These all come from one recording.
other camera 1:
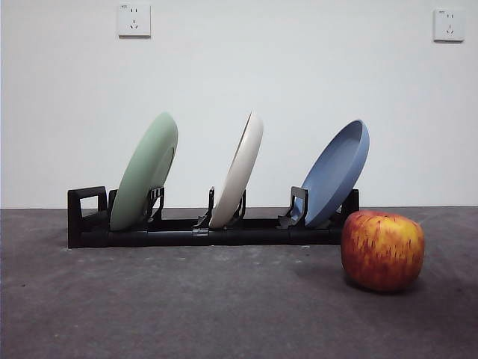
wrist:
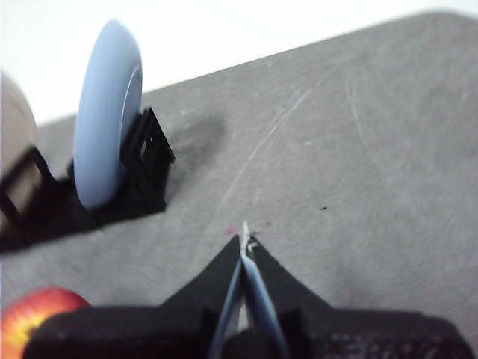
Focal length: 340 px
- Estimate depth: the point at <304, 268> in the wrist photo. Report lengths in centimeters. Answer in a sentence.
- The range from the camera to the point at <304, 268> in the wrist photo is 25.7cm.
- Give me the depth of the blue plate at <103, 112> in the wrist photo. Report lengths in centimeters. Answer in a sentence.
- Seen from the camera, the blue plate at <103, 112> in the wrist photo lies at a depth of 29.8cm.
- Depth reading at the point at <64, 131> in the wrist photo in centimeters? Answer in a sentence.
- The point at <64, 131> in the wrist photo is at a depth of 69.6cm.
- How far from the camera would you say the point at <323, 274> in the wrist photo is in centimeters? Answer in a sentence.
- From where the picture was taken, the point at <323, 274> in the wrist photo is about 24.8cm away.
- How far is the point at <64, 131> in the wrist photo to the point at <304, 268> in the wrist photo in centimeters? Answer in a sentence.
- The Euclidean distance from the point at <64, 131> in the wrist photo to the point at <304, 268> in the wrist photo measures 62.6cm.
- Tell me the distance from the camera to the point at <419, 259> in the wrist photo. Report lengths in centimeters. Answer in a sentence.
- The distance from the camera to the point at <419, 259> in the wrist photo is 23.6cm.
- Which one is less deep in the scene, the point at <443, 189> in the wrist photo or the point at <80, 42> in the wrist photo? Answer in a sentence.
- In the comparison between the point at <443, 189> in the wrist photo and the point at <80, 42> in the wrist photo, the closer to the camera is the point at <443, 189> in the wrist photo.
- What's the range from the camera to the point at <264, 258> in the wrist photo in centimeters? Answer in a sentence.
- From the lens, the point at <264, 258> in the wrist photo is about 10.7cm away.
